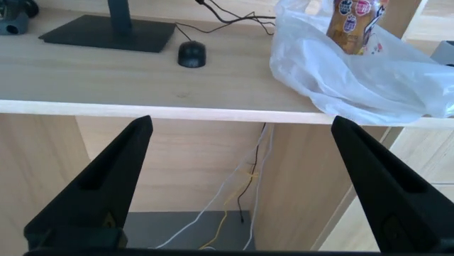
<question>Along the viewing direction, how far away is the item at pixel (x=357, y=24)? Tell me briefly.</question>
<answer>It's about 12.1 inches away.</answer>
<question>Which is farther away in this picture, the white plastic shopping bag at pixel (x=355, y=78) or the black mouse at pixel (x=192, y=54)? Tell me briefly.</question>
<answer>The black mouse, it's more distant.</answer>
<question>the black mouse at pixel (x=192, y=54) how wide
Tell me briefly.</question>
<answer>My estimate is 1.9 inches.</answer>
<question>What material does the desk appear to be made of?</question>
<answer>The desk appears to be made of light-coloured wood or a wood-effect board.</answer>
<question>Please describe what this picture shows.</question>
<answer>The picture shows a pale desk holding various items, with several cables hanging down behind it and two black gripper fingers in the foreground.</answer>
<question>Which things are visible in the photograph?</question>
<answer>A desk, a computer mouse, a black stand base, a translucent white plastic bag, a brown package, several cables and two black gripper fingers are visible.</answer>
